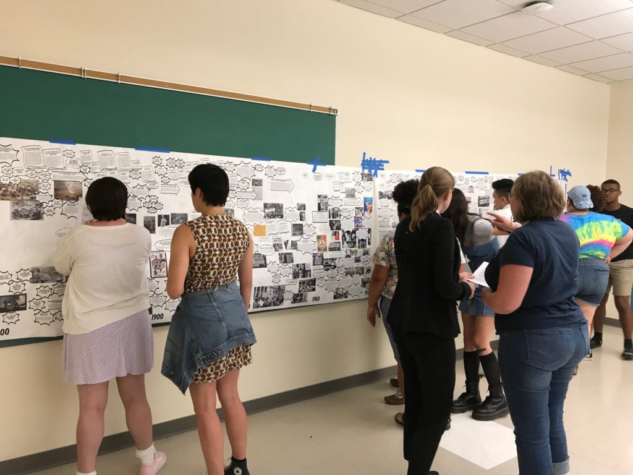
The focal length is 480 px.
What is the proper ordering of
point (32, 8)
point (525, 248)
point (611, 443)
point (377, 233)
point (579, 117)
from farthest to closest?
point (579, 117)
point (377, 233)
point (611, 443)
point (32, 8)
point (525, 248)

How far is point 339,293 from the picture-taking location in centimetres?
365

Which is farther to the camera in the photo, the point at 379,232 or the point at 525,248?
the point at 379,232

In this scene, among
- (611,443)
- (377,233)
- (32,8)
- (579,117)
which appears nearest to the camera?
(32,8)

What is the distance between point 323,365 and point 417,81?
243cm

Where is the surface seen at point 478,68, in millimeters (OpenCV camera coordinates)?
(1503, -1566, 4492)

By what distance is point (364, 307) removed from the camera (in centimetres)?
386

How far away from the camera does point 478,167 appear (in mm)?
4582

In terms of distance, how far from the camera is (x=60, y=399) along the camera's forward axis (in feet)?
8.52

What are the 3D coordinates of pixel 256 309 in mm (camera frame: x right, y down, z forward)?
(-398, 480, 3223)

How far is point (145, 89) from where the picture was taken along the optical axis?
274 centimetres

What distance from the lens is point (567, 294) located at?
6.32 feet

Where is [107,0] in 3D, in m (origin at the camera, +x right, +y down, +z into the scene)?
(-1.13, -1.27, 2.60)

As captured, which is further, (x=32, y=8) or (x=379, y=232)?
(x=379, y=232)

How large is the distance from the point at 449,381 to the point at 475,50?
341 cm

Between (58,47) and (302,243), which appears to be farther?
(302,243)

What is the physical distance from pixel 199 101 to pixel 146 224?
0.81 m

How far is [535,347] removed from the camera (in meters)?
1.90

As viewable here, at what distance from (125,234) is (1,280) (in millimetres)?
695

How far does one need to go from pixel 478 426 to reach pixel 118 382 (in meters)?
2.24

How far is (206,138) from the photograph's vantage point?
2979 millimetres

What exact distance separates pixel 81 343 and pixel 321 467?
141 centimetres

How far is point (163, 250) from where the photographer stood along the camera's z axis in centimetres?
283
